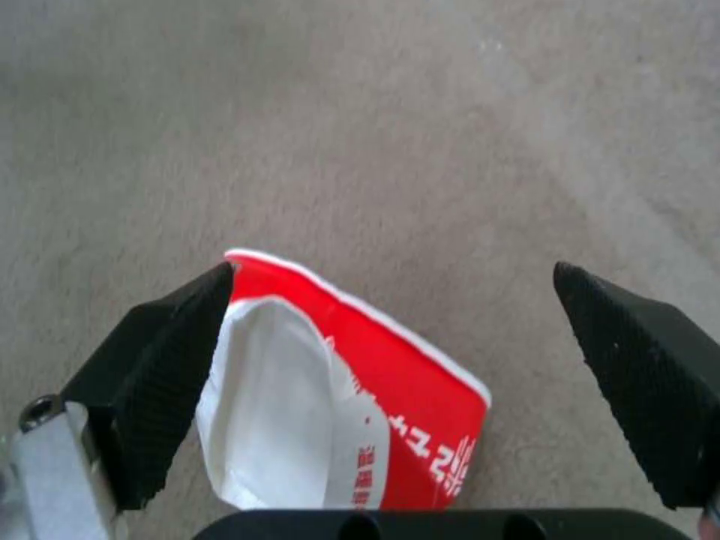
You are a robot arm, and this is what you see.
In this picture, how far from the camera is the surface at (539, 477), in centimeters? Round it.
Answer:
18 cm
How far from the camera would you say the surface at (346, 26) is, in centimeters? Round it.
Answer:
30 cm
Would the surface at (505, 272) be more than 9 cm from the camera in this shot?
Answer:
Yes
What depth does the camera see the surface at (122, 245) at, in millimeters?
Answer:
237 mm
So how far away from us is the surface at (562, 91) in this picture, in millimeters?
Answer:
276 mm
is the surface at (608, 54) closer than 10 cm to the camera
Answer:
No
